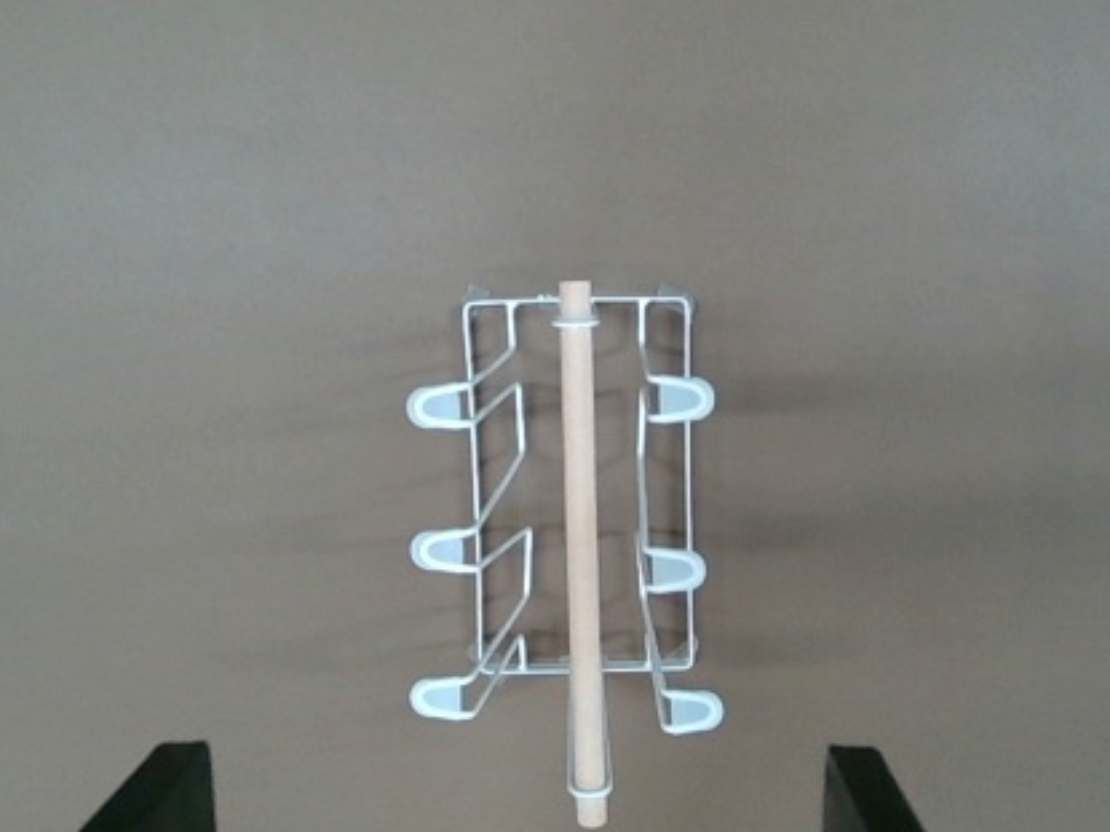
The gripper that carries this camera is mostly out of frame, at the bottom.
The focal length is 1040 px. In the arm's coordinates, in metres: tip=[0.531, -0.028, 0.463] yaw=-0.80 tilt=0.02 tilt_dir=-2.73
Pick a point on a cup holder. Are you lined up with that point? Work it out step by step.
Cup holder: at (571, 552)
Spot straight below the gripper: (564, 489)
Offset right in the image: about 0.002 m
Offset up in the image: about -0.028 m
Image right, in the arm's axes = (cos(yaw), sin(yaw)) = (cos(-0.80), sin(-0.80)) = (0.697, -0.717)
Image up, in the arm's axes = (-sin(yaw), cos(yaw)) = (0.717, 0.697)
Move = offset right * image right + offset up * image up = 0.002 * (0.697, -0.717) + (-0.028) * (0.717, 0.697) = (-0.019, -0.021) m
New position = tip + move = (0.531, -0.028) + (-0.019, -0.021) = (0.512, -0.049) m
Length of the move = sqrt((-0.019)^2 + (-0.021)^2) = 0.028 m
Lined up (within 0.02 m)? 0.028 >= 0.02, so no
